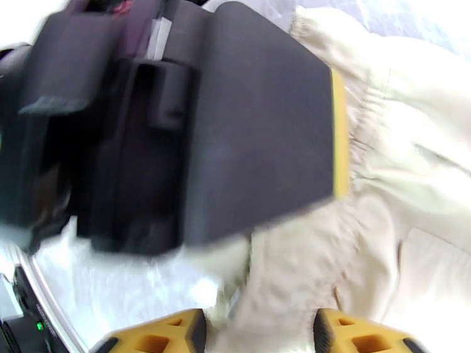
Prompt: I need to line up with the cream garment @ (x=405, y=253). How far sideways (cm)? No need to be exact. Format: JSON Count right as positive.
Response: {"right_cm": 9}

Prompt: Robot self-check: advance 3 centimeters in gripper direction; still short of the cream garment @ (x=405, y=253)? Format: JSON
Response: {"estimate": true}

